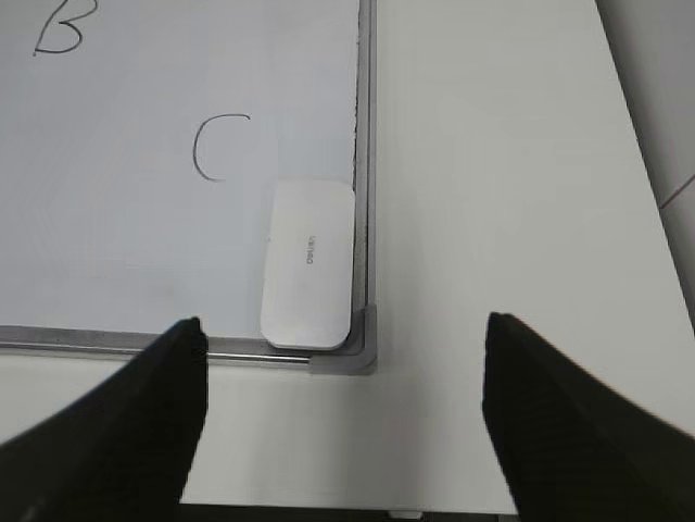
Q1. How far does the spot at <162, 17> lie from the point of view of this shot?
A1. It's about 51.6 cm away.

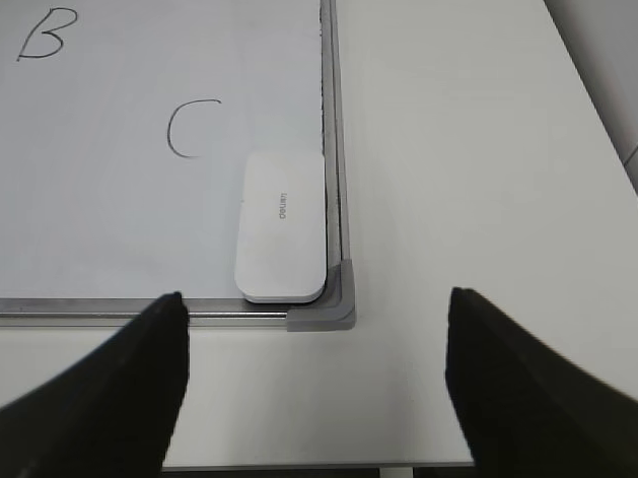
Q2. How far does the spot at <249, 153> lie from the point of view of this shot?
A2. It's about 42.2 cm away.

